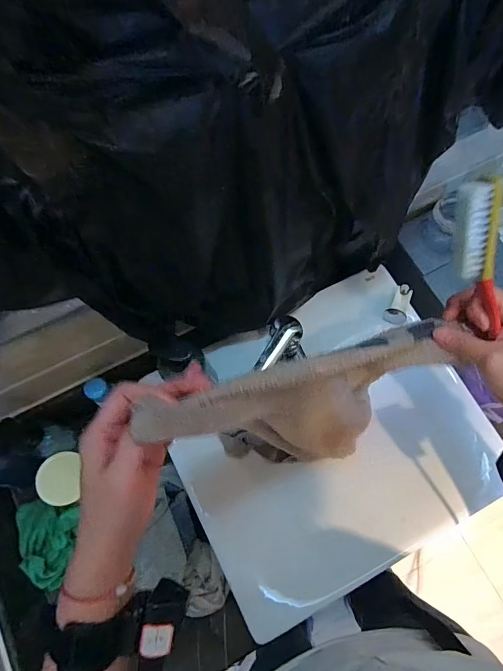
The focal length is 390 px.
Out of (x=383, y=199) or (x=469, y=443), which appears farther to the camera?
(x=469, y=443)

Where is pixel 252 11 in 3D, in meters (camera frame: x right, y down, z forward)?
(0.006, -0.224, 0.316)

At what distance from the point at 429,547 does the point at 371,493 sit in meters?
0.90

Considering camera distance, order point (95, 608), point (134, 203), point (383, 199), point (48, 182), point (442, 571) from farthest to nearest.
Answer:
1. point (442, 571)
2. point (383, 199)
3. point (134, 203)
4. point (48, 182)
5. point (95, 608)

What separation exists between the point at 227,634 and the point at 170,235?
62.5 cm

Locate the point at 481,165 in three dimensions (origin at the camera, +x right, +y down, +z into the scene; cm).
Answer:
(42.2, -29.9, 70.6)

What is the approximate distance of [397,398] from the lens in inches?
25.58

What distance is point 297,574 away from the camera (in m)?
0.53

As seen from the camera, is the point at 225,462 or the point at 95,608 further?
the point at 225,462

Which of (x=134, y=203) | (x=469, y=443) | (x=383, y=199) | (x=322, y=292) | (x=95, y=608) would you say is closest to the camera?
(x=95, y=608)

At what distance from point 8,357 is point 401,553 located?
68.3 centimetres

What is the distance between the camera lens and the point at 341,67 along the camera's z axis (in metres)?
0.36

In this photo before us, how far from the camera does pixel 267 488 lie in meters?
0.63

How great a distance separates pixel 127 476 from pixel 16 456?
1.685ft

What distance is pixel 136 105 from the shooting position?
32.5 centimetres

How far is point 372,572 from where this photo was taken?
51.6 centimetres

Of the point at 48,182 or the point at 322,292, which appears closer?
the point at 48,182

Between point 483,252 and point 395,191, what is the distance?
242mm

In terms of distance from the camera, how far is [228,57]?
0.33 meters

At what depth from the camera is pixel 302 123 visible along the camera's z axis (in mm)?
396

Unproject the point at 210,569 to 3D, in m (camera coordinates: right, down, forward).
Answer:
(-0.063, 0.389, 0.616)

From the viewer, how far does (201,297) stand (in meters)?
0.53

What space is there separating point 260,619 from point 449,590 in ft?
3.44
